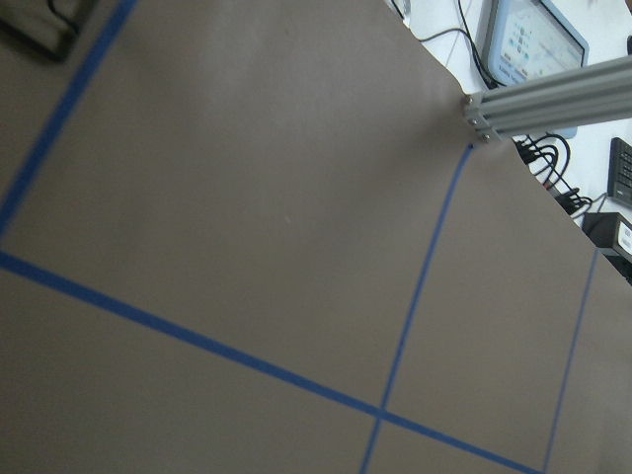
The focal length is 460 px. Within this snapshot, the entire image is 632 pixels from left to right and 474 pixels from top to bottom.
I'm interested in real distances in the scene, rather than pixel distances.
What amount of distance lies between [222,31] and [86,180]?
0.170m

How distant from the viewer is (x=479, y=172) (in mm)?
603

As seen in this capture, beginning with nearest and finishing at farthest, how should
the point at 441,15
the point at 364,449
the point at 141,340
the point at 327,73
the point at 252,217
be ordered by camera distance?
the point at 141,340 → the point at 252,217 → the point at 327,73 → the point at 364,449 → the point at 441,15

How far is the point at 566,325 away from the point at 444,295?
12.70 inches

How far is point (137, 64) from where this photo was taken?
35.2cm

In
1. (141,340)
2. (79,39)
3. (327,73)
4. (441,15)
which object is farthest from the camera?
(441,15)

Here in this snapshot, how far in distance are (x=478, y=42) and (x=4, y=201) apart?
30.31 inches

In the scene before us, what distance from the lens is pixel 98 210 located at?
1.119ft

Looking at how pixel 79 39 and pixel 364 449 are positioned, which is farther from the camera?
pixel 364 449

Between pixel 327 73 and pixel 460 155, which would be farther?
pixel 460 155

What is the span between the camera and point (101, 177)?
34.1 centimetres

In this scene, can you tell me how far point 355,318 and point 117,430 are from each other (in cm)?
24.7

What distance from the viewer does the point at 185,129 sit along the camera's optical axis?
1.234 feet

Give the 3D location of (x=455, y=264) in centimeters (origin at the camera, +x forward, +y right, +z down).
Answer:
(58.4, 17.8, 3.2)

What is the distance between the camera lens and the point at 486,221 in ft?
2.025

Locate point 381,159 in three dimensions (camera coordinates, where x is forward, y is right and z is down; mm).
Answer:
(503, 72, -87)

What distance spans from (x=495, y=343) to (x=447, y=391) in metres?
0.112

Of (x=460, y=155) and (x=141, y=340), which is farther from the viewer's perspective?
(x=460, y=155)

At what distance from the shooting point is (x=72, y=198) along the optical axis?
0.331 metres

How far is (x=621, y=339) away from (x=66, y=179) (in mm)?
989

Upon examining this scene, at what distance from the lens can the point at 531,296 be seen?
0.693 m

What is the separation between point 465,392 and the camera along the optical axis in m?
0.609

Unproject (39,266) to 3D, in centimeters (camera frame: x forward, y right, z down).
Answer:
(32.0, -19.4, 1.9)
